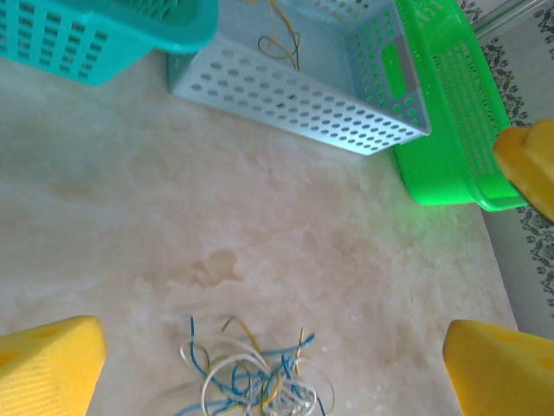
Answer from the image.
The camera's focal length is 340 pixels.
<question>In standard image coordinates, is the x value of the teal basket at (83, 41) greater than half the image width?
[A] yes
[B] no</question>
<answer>B</answer>
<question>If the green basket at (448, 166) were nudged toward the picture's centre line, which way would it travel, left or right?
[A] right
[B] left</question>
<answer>B</answer>
